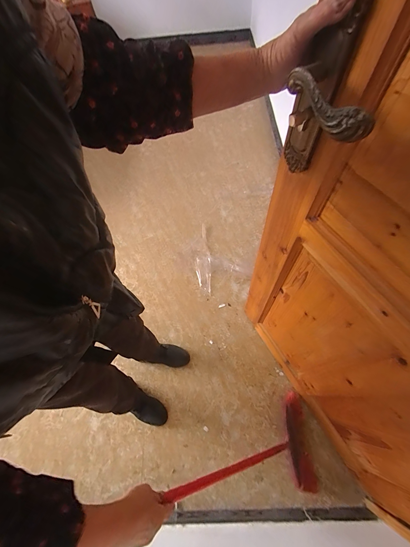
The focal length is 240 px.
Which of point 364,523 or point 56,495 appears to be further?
point 364,523

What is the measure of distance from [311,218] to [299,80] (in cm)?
23.3

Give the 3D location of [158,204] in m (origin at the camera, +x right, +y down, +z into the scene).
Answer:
(-0.297, -0.439, 1.546)

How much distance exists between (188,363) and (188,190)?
1.078 meters

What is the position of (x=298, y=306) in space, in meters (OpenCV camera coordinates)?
(0.266, 0.095, 0.686)

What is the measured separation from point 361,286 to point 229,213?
114.5 cm

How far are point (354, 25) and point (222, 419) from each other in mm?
1143

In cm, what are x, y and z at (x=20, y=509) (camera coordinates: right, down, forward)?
(-18.9, 24.2, 24.7)

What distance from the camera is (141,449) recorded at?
3.154 ft

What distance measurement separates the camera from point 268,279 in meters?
0.737

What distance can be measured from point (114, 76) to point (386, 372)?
24.92 inches

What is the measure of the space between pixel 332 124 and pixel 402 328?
0.327 meters

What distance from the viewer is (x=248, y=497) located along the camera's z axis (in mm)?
890

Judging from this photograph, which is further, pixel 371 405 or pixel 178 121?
pixel 371 405

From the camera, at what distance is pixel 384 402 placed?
0.526m

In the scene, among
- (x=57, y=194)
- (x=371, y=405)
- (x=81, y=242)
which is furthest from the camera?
(x=371, y=405)

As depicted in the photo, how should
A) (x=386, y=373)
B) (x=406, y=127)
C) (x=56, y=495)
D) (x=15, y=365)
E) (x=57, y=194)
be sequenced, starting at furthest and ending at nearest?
(x=386, y=373), (x=56, y=495), (x=406, y=127), (x=57, y=194), (x=15, y=365)

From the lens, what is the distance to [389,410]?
524 millimetres

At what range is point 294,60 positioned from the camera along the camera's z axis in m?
0.288

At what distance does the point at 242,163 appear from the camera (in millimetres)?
1643

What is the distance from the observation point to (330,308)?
544 mm

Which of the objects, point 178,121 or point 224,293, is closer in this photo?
point 178,121

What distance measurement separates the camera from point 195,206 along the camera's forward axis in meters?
1.522
